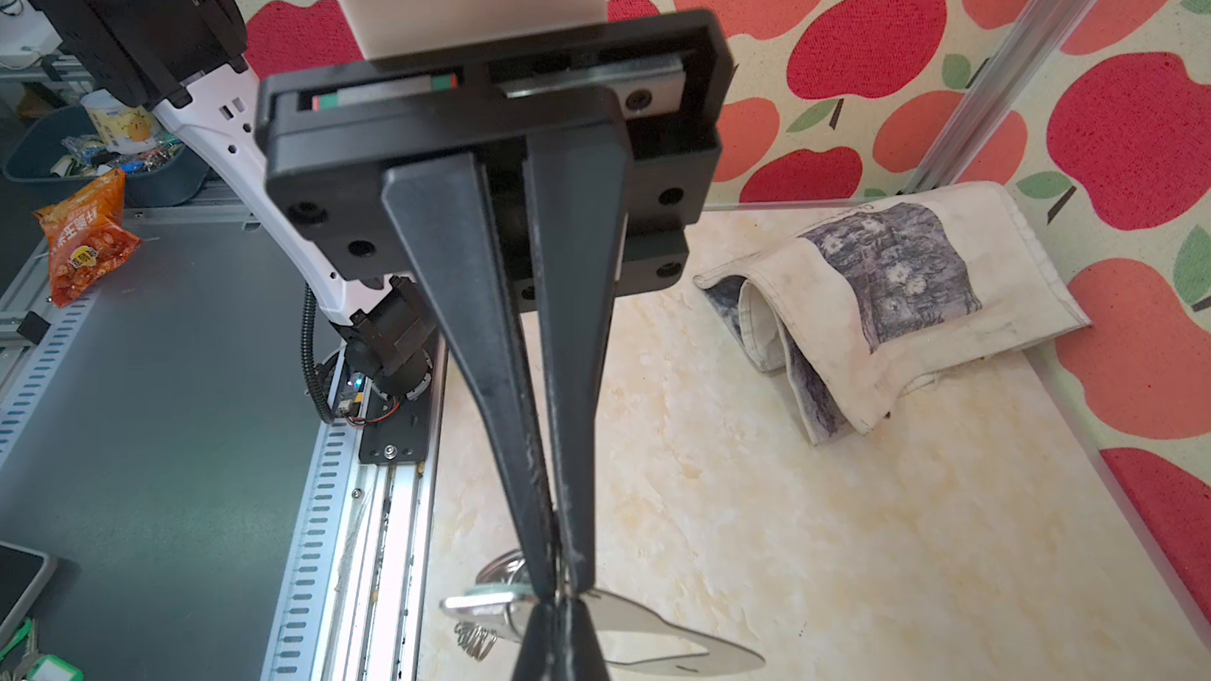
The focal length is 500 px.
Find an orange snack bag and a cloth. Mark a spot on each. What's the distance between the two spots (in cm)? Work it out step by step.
Orange snack bag: pixel (88, 243), depth ≈ 63.2 cm
Cloth: pixel (921, 283), depth ≈ 56.5 cm
Gap across the image ≈ 101.4 cm
Depth gap = 63.2 − 56.5 = 6.7 cm
Distance = √(gap across the image² + depth gap²) = √(101.4² + 6.7²) = 101.6 cm
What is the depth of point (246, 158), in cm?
35.2
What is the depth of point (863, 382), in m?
0.510
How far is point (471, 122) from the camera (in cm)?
9.0
